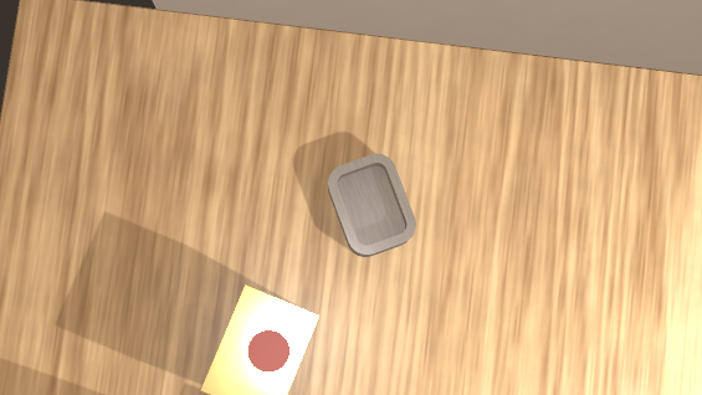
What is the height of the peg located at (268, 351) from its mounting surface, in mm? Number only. 9
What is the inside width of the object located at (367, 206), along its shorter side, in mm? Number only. 46
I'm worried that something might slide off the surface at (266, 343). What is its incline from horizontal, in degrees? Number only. 0
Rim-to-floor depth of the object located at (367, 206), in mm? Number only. 13
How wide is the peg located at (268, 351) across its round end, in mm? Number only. 33
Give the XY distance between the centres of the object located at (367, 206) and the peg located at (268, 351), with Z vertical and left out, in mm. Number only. 154
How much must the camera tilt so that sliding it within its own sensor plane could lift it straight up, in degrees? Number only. 79
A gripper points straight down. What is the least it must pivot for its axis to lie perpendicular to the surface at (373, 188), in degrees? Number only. 0
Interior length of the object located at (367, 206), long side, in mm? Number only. 67
